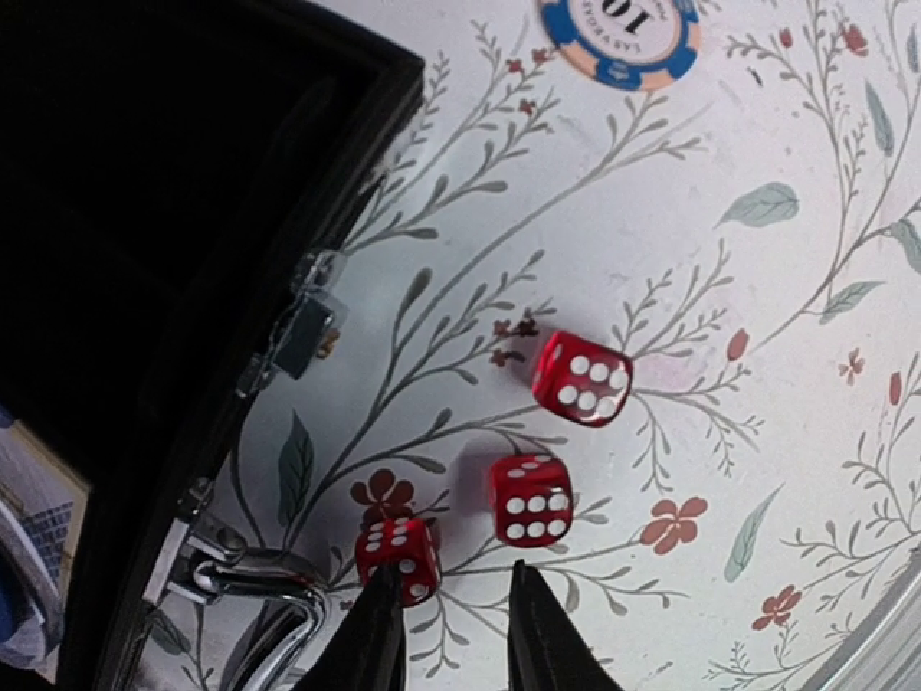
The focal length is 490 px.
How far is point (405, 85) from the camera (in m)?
0.065
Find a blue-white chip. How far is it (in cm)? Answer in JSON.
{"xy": [635, 43], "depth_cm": 9.3}
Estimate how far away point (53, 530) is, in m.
0.081
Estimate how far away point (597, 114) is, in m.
0.098
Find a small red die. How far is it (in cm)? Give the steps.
Location: (583, 380)
Opposite edges: (567, 417), (597, 344)
Apparent span = √((597 − 567)² + (417 − 344)²) = 79 px
Physical span ≈ 1.5 cm
Distance from the camera = focal length × physical span / apparent span = 490 × 1.5 / 79 = 9.3 cm
